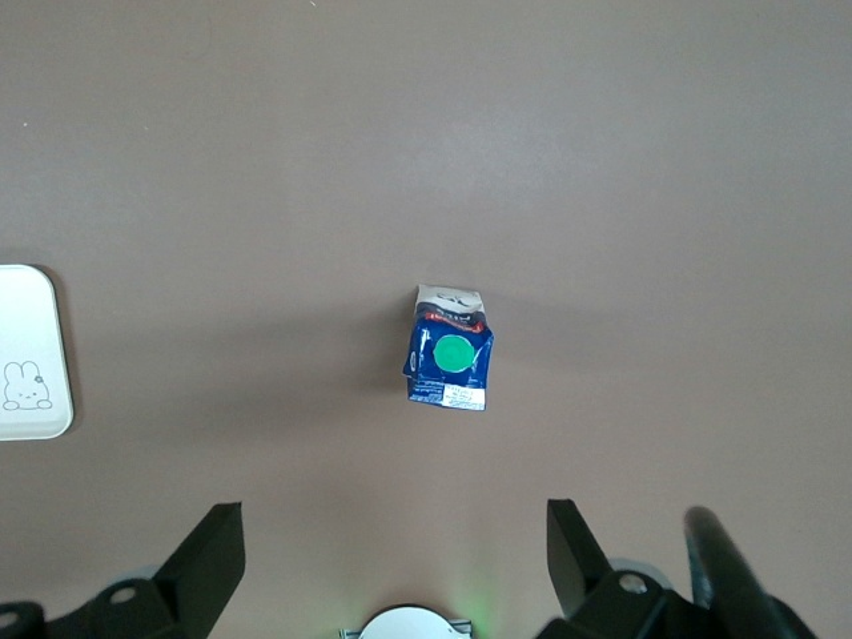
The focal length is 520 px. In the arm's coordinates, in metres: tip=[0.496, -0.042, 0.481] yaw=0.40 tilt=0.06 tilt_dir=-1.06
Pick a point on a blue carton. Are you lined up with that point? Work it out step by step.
Blue carton: at (445, 369)
Going straight down, the gripper lands at: (411, 326)
Error right in the picture ≈ 0.030 m
Error up in the picture ≈ -0.031 m
Picture right, in the arm's axes = (cos(yaw), sin(yaw)) = (cos(0.40), sin(0.40)) = (0.921, 0.389)
Picture up, in the arm's axes = (-sin(yaw), cos(yaw)) = (-0.389, 0.921)
Move = error right * picture right + error up * picture up = 0.030 * (0.921, 0.389) + (-0.031) * (-0.389, 0.921) = (0.040, -0.017) m
Goal = tip + move = (0.496, -0.042) + (0.040, -0.017) = (0.536, -0.059) m
Distance to move = sqrt(0.040^2 + (-0.017)^2) = 0.043 m
Lined up (within 0.02 m)? 0.043 >= 0.02, so no
